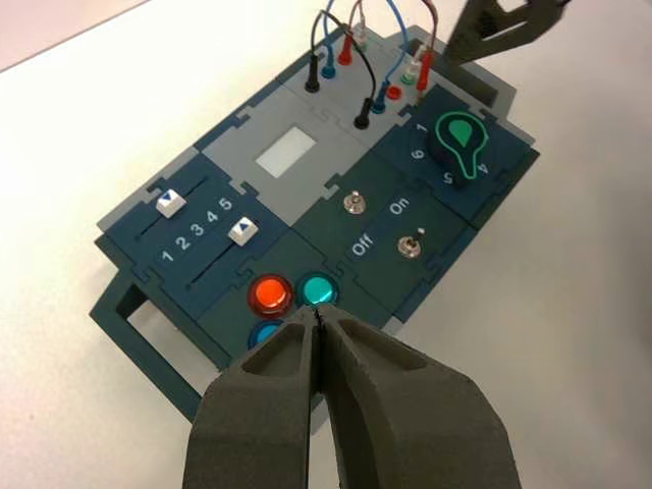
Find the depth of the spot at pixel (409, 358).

The camera is 0.10 m from the spot at pixel (409, 358).

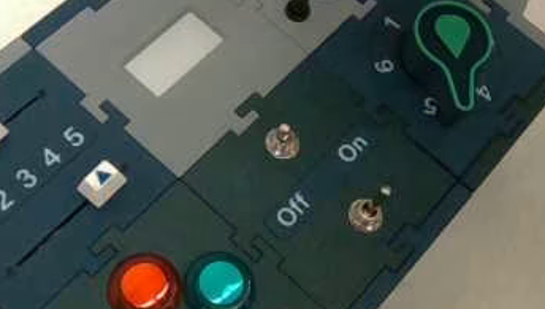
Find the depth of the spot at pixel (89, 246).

The camera is 0.30 m from the spot at pixel (89, 246).

